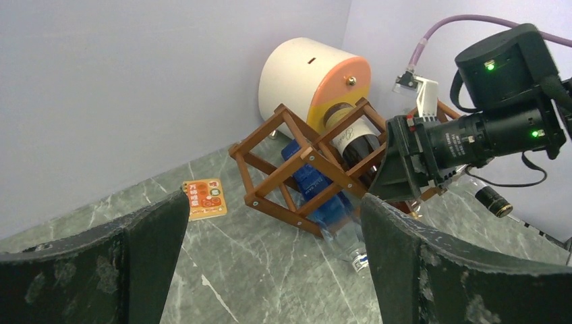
Say whether the arm needs to shift left or right to align with the rack at pixel (297,162).
[A] left
[B] right
B
So how far away from us is the rack at pixel (297,162) in this picture?
[A] 147 cm
[B] 77 cm
[C] 41 cm
C
